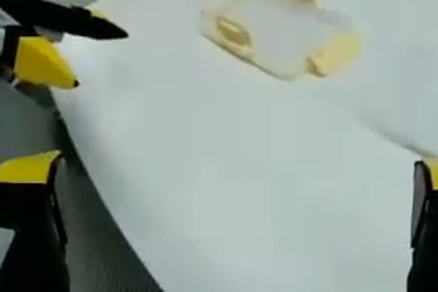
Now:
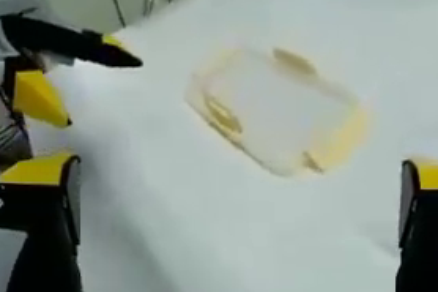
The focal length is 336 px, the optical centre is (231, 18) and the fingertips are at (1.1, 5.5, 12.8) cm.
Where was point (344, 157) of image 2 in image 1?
[343, 66]
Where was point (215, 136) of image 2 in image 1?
[224, 55]
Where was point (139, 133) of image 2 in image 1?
[151, 69]
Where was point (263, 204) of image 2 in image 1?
[271, 102]
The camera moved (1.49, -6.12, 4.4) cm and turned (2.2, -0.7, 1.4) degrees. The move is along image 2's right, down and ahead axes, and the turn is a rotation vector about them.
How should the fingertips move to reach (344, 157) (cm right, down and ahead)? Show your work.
Same point in image 1: (343, 66)
Lens distortion: too large to triangulate
Depth ≈ 24.6 cm
Right of the camera ≈ 9.2 cm
Down from the camera ≈ 11.3 cm
From the fingertips = (right, down, depth) − fingertips = (9.2, 11.3, 24.6) − (1.1, 5.5, 12.8) = (8.1, 5.8, 11.8) cm
If I closed now, would that point be between the fingertips? no
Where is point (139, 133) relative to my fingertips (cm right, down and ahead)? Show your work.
Same point in image 1: (151, 69)
Lens distortion: too large to triangulate
Depth ≈ 33.7 cm
Right of the camera ≈ -9.9 cm
Down from the camera ≈ 12.4 cm
From the fingertips = (right, down, depth) − fingertips = (-9.9, 12.4, 33.7) − (1.1, 5.5, 12.8) = (-11.0, 6.9, 20.9) cm
If I closed now, would that point be between the fingertips? no
